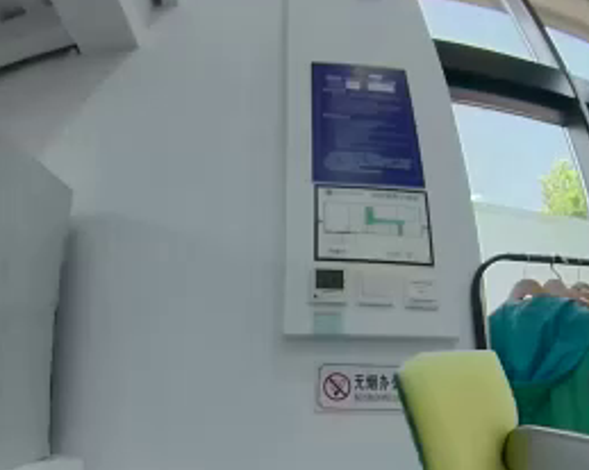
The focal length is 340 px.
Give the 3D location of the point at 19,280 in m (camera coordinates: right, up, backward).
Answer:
(-0.585, -0.065, -0.612)

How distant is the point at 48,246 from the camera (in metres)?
0.732

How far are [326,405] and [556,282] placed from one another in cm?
69.0

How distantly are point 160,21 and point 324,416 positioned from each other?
1.589 m

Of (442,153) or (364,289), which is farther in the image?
(442,153)

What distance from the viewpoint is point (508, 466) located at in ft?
0.400

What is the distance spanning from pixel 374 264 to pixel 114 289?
0.674m

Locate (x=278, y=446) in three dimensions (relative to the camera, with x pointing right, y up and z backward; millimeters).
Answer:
(-34, -481, -684)

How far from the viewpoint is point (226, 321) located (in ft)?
2.668

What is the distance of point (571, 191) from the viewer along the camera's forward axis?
151.6cm

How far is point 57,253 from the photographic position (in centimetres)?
76.5

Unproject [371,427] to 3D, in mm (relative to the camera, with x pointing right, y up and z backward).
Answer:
(190, -445, -710)

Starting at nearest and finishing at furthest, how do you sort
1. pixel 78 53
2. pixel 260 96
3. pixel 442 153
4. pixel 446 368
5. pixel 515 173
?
pixel 446 368 < pixel 442 153 < pixel 260 96 < pixel 78 53 < pixel 515 173

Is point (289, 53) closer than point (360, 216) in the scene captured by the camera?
No

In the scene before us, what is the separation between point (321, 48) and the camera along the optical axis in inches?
47.27

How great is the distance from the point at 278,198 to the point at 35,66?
1.290m

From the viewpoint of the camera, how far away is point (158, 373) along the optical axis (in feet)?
2.448

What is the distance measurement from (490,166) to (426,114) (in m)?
0.662

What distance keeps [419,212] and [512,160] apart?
1014mm

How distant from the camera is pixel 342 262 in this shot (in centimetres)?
84.2

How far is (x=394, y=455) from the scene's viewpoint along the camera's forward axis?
2.231 feet

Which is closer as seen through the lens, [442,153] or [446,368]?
[446,368]

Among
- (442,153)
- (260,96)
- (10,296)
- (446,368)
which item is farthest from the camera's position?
(260,96)
